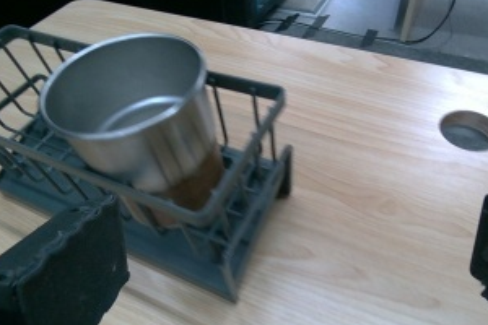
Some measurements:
Estimate the shiny metal cup near (122, 101)'s real width, not how big it looks in the image. Answer: I'd put it at 85 mm.
What is the distance between the camera and the shiny metal cup near (122, 101)? Answer: It's 205 mm away.
